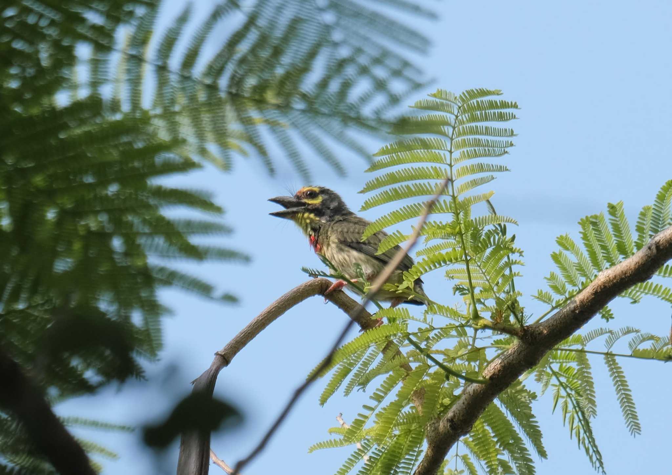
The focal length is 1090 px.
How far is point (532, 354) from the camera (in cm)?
49.4
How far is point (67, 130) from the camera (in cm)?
38.6
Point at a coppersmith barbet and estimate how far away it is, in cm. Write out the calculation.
Location: (345, 240)
Endpoints: (277, 197), (425, 304)
Span in pixels = √((425 - 277)² + (304 - 197)²) = 183 px
True span ≈ 14.5 cm
Depth = focal length × true span / span in pixels = 1090 × 14.5 / 183 = 86.4 cm
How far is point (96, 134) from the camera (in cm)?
38.7
